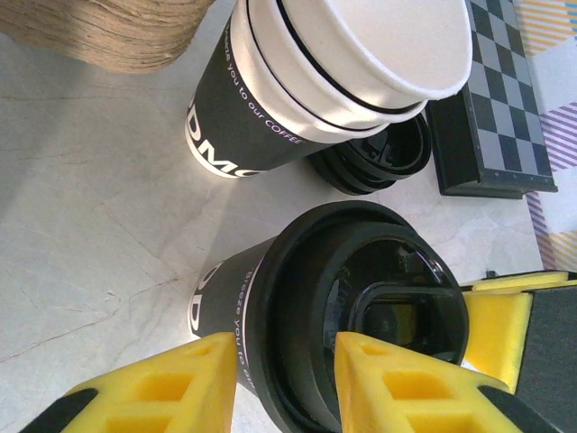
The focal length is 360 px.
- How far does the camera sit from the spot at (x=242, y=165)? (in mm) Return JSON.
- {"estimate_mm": 202}
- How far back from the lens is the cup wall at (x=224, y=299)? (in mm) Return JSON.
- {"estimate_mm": 149}
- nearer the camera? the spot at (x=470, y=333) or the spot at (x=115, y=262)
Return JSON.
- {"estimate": "spot at (x=470, y=333)"}
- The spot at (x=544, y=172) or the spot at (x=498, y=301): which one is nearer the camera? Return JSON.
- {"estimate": "spot at (x=498, y=301)"}
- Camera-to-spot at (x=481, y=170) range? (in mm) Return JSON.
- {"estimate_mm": 338}
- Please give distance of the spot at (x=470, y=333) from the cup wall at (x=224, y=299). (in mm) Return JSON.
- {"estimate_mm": 97}
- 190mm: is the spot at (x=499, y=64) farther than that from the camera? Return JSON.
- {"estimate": true}
